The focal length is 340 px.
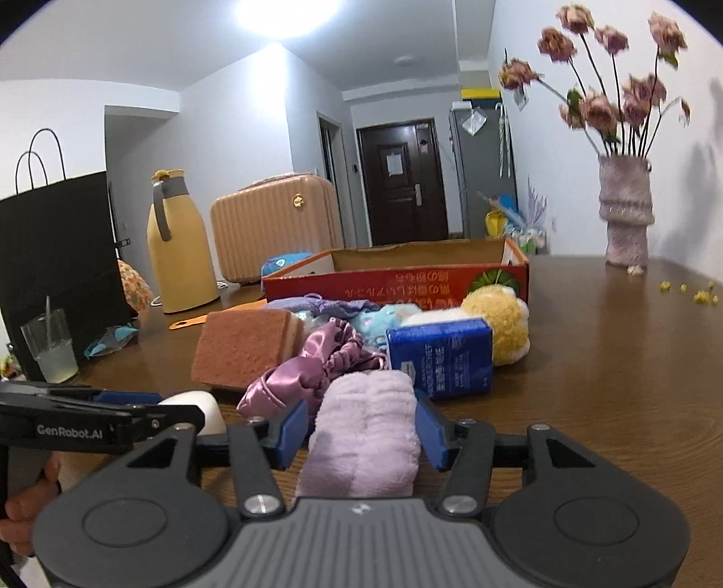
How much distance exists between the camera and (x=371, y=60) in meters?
3.030

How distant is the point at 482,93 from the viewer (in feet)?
8.312

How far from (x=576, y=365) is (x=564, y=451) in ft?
0.719

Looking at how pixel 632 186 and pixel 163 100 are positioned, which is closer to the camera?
pixel 632 186

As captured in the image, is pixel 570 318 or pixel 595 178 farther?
pixel 595 178

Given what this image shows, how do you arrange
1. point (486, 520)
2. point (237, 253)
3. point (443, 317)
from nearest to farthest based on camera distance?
point (486, 520)
point (443, 317)
point (237, 253)

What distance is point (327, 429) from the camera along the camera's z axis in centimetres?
14.3

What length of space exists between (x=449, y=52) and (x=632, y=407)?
168.01 inches

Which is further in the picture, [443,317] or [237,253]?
[237,253]

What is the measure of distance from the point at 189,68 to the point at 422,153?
3.327 metres

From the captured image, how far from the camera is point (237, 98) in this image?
8.473 ft

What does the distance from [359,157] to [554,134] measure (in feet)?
12.150

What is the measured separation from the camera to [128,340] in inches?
18.93

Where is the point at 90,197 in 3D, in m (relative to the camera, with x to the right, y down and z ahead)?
(-0.492, -0.234, 0.424)

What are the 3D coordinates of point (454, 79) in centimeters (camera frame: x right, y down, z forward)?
(126.4, -341.4, 359.9)

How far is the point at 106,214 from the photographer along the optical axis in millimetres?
462

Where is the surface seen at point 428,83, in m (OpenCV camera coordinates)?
(0.911, -3.370, 3.711)

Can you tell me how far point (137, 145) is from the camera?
3.022 meters

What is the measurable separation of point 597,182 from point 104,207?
61.72 inches

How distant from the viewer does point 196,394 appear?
21.6 cm

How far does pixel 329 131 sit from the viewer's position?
12.251 ft

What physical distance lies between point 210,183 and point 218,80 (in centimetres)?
116.3

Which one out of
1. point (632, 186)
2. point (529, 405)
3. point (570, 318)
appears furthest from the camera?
point (632, 186)
